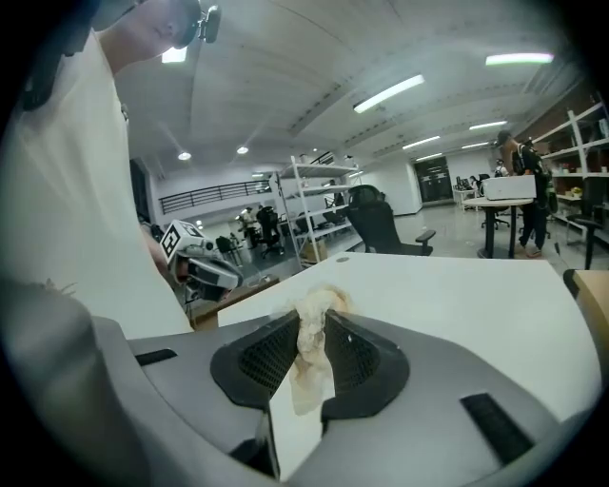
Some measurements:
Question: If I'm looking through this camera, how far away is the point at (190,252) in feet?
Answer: 0.8 ft.

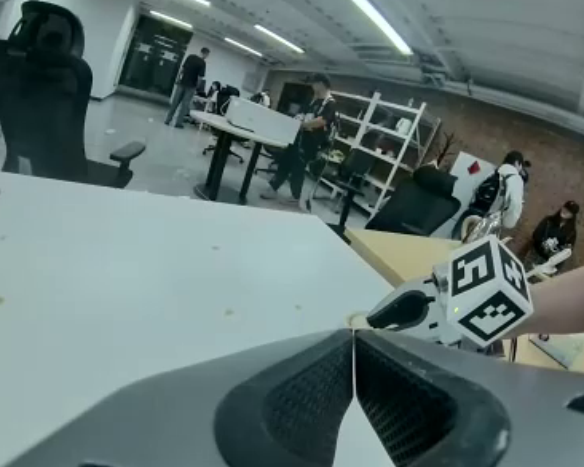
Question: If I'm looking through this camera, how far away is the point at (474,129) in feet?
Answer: 9.1 ft.

